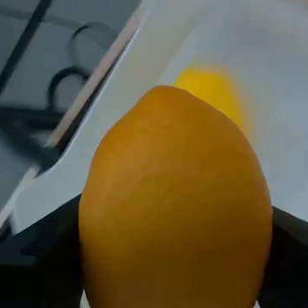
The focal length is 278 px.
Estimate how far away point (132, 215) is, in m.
0.07
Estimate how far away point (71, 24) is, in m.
1.27
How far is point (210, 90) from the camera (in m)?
0.19
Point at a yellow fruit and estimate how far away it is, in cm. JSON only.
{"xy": [209, 90], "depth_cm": 18.6}
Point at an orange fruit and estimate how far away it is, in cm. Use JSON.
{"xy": [175, 197], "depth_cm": 6.7}
